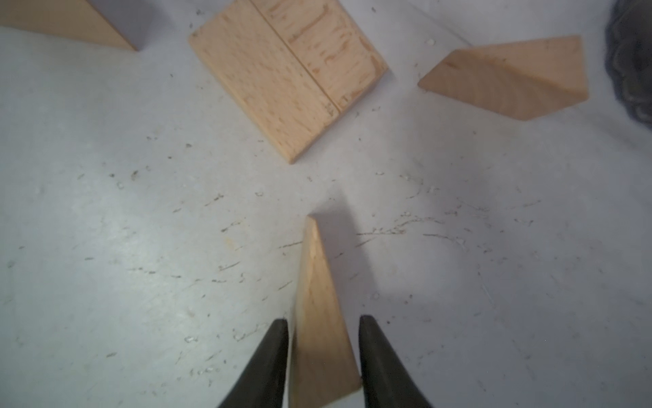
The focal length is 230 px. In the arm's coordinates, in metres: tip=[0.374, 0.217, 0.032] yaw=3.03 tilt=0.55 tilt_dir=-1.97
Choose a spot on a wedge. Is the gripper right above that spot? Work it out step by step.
Wedge: pixel (314, 276)
Where the gripper would land: (323, 331)
Gap right in the image ~ -0.006 m
Gap up in the image ~ 0.024 m
Image right, in the arm's axes = (cos(yaw), sin(yaw)) = (cos(3.03), sin(3.03)) = (-0.994, 0.111)
Image up, in the arm's axes = (-sin(yaw), cos(yaw)) = (-0.111, -0.994)
Move = gap right * image right + gap up * image up = -0.006 * (-0.994, 0.111) + 0.024 * (-0.111, -0.994) = (0.003, -0.025) m
Target = tip + move = (0.374, 0.217) + (0.003, -0.025) = (0.377, 0.192) m
Distance to move = sqrt(0.003**2 + (-0.025)**2) = 0.025 m
Lined up (within 0.02 m)? 0.025 >= 0.02, so no
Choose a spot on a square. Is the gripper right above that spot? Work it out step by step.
Square: pixel (286, 70)
Where the gripper would land: (323, 331)
Gap right in the image ~ -0.017 m
Gap up in the image ~ 0.101 m
Image right, in the arm's axes = (cos(yaw), sin(yaw)) = (cos(3.03), sin(3.03)) = (-0.994, 0.111)
Image up, in the arm's axes = (-sin(yaw), cos(yaw)) = (-0.111, -0.994)
Move = gap right * image right + gap up * image up = -0.017 * (-0.994, 0.111) + 0.101 * (-0.111, -0.994) = (0.006, -0.102) m
Target = tip + move = (0.374, 0.217) + (0.006, -0.102) = (0.380, 0.115) m
Distance to move = sqrt(0.006**2 + (-0.102)**2) = 0.102 m
Lined up (within 0.02 m)? 0.102 >= 0.02, so no
